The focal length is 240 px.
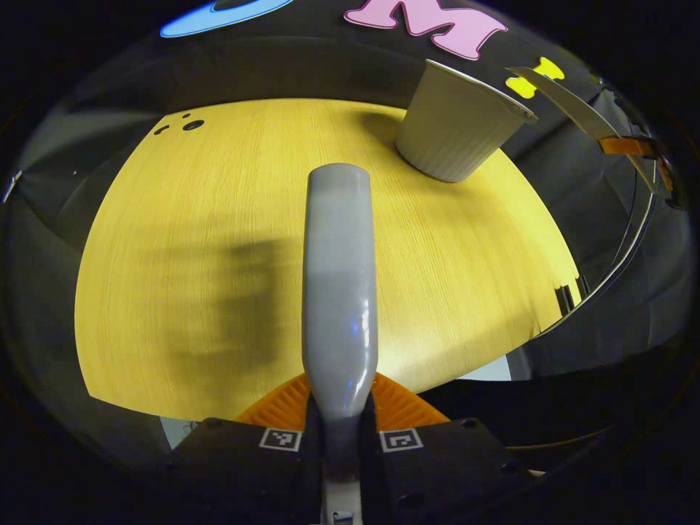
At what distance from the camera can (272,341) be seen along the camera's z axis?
0.188 m

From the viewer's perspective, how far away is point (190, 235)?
21.0cm

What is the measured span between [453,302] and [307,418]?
0.705ft

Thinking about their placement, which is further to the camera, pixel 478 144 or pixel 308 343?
pixel 478 144

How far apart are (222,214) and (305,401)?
0.228 metres

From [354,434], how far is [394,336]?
5.49 inches

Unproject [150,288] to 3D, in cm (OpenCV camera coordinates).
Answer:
(-21.1, 3.0, 18.0)

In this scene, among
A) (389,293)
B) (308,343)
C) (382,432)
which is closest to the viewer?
(382,432)

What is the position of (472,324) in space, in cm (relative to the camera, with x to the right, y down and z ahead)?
(14.4, 8.2, 23.9)

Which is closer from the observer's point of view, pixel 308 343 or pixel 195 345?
pixel 308 343

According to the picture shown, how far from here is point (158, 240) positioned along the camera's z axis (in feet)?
0.652

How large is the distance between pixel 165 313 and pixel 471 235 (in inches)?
15.20

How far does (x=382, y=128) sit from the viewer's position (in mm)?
355

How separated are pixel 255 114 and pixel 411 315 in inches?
17.02

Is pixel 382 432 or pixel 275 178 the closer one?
pixel 382 432

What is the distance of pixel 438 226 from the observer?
28.3 cm

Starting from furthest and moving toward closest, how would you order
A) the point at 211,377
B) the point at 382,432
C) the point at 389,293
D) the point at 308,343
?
the point at 389,293
the point at 211,377
the point at 308,343
the point at 382,432

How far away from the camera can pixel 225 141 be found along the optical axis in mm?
268

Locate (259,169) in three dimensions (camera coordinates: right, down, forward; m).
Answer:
(-0.114, -0.136, 0.261)

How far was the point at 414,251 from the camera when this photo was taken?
258 mm

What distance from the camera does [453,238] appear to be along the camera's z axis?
0.927 ft

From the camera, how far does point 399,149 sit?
0.322 m

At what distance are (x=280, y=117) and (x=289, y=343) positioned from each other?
0.387 metres
